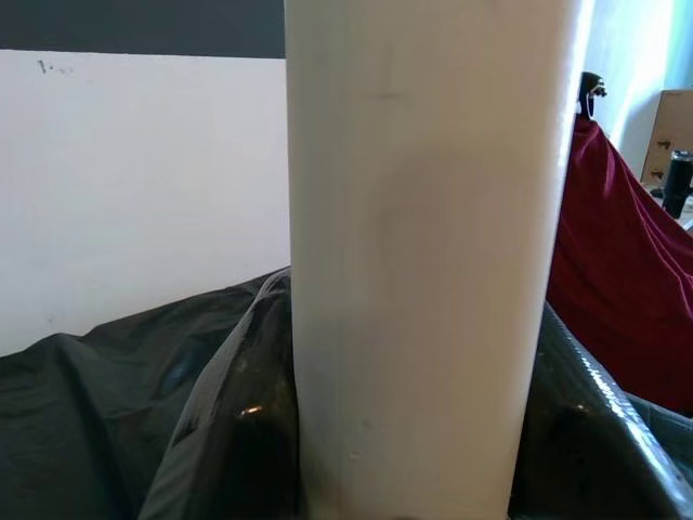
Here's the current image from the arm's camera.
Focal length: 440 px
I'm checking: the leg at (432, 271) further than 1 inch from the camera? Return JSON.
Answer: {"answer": true}
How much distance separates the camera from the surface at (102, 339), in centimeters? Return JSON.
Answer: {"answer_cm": 57.4}
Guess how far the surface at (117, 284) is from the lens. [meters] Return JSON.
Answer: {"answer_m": 0.586}
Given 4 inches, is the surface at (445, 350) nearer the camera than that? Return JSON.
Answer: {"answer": true}
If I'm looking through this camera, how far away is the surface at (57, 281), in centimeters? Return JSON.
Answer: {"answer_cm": 53.2}
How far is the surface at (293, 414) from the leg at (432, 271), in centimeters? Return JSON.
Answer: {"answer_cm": 2.9}
